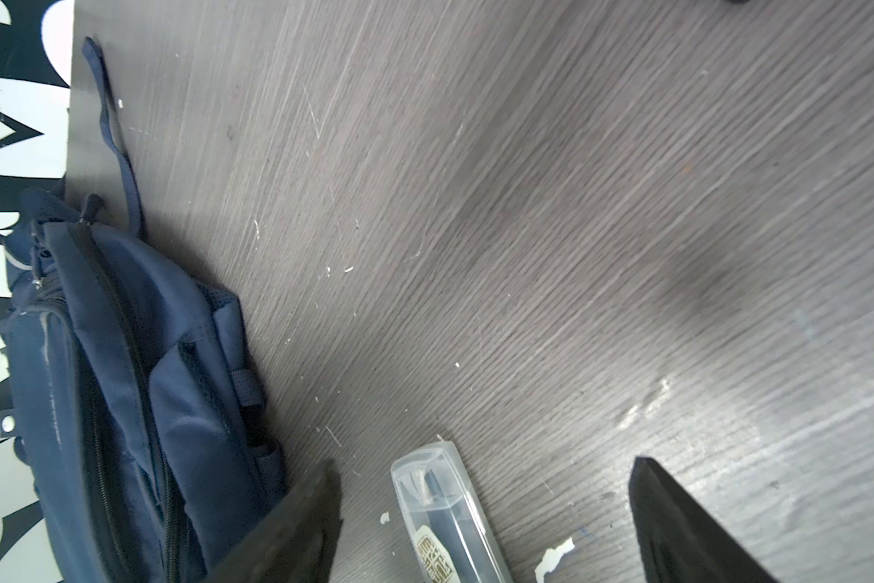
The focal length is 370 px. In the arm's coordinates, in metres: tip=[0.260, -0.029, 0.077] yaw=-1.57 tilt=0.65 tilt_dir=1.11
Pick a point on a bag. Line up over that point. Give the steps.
Bag: pixel (153, 458)
Where the gripper would land: (579, 372)
Error right in the image ≈ -0.236 m
Error up in the image ≈ -0.085 m
Image right, in the arm's axes = (cos(yaw), sin(yaw)) = (cos(-1.57), sin(-1.57)) = (0.001, -1.000)
Image up, in the arm's axes = (-sin(yaw), cos(yaw)) = (1.000, 0.001)
Move = error right * image right + error up * image up = -0.236 * (0.001, -1.000) + (-0.085) * (1.000, 0.001) = (-0.085, 0.236) m
New position = tip + move = (0.260, -0.029) + (-0.085, 0.236) = (0.175, 0.207) m
Distance to move = sqrt((-0.085)^2 + 0.236^2) = 0.251 m
Already lined up (within 0.02 m)? 0.251 >= 0.02, so no
